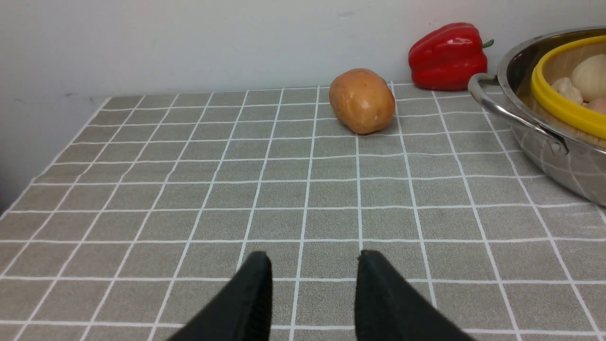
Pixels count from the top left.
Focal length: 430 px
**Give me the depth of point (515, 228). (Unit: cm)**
32.5

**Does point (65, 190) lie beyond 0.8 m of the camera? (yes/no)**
no

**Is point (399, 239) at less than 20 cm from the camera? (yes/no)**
no

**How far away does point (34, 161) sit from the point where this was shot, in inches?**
26.0

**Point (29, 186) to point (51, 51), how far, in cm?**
22.5

